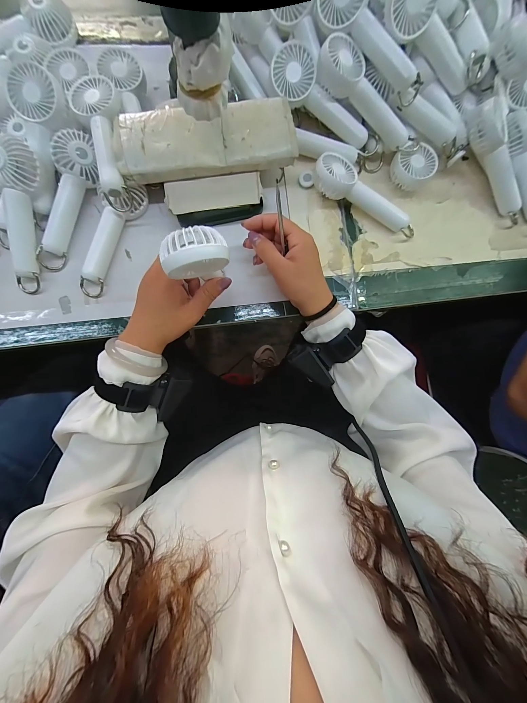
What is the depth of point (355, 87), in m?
0.316
